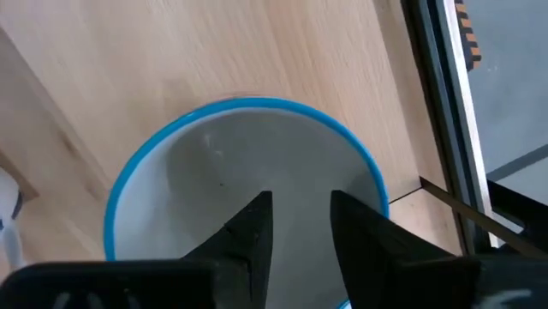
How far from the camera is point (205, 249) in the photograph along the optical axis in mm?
62

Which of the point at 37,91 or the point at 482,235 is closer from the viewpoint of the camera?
the point at 37,91

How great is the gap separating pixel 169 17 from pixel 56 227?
0.625 feet

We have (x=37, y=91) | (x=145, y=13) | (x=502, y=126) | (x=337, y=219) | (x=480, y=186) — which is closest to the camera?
(x=337, y=219)

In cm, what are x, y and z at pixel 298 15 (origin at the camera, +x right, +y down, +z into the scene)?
(1.1, -8.3, 16.5)

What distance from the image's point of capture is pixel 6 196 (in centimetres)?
19.8

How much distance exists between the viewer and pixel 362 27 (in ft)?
0.571

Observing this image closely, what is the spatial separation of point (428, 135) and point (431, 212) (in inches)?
3.29

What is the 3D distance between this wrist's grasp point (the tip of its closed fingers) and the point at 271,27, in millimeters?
110

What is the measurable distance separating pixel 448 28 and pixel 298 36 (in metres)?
0.130

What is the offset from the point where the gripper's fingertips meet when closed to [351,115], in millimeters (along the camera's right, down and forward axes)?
(39, -46, 80)

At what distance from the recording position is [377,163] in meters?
0.205

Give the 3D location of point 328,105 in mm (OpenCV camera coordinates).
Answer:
(33, -33, 185)

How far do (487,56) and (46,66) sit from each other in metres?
1.489

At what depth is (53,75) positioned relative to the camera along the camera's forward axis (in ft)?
0.500

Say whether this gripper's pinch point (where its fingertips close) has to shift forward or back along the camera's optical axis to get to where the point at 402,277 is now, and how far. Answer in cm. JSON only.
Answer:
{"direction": "back", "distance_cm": 5.2}

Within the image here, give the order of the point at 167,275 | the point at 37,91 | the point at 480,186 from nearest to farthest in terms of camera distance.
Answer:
1. the point at 167,275
2. the point at 37,91
3. the point at 480,186

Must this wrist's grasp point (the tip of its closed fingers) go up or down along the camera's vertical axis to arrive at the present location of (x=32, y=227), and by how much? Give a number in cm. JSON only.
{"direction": "down", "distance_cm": 3.8}

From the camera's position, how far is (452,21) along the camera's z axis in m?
0.215

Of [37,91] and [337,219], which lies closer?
[337,219]

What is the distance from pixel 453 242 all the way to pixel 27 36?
391 mm

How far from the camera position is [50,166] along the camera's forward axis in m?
0.207

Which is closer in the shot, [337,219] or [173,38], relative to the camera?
[337,219]

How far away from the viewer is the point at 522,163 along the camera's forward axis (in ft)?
4.488

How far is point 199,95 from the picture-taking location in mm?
169

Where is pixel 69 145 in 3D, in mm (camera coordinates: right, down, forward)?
(-156, -7, 205)

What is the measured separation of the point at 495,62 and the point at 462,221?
49.51 inches
